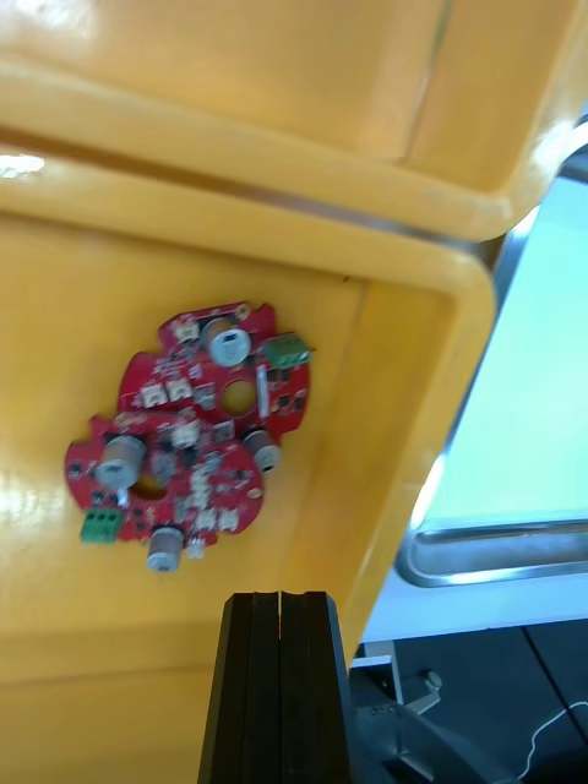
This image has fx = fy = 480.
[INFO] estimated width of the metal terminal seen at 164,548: 1.5 centimeters.
